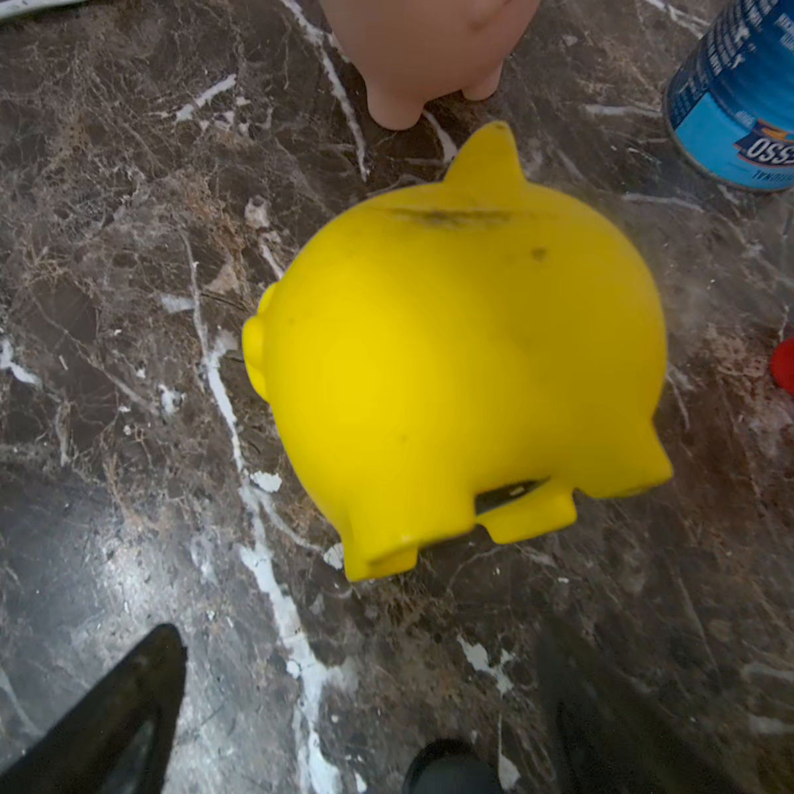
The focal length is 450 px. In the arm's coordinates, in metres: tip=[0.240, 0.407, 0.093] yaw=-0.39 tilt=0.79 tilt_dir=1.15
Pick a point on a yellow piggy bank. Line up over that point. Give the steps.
Yellow piggy bank: at (455, 335)
Going straight down, the gripper lands at: (353, 607)
Offset right in the picture ≈ 0.020 m
Offset up in the picture ≈ 0.060 m
Picture right, in the arm's axes = (cos(yaw), sin(yaw)) = (cos(-0.39), sin(-0.39)) = (0.925, -0.380)
Picture up, in the arm's axes = (-sin(yaw), cos(yaw)) = (0.380, 0.925)
Move = offset right · picture right + offset up · picture up = 0.020 · (0.925, -0.380) + 0.060 · (0.380, 0.925) = (0.041, 0.048) m
Target = tip + move = (0.240, 0.407) + (0.041, 0.048) = (0.281, 0.455) m
Distance to move = √(0.041² + 0.048²) = 0.063 m
Lined up before the move (within 0.02 m)? 0.063 ≥ 0.02, so no
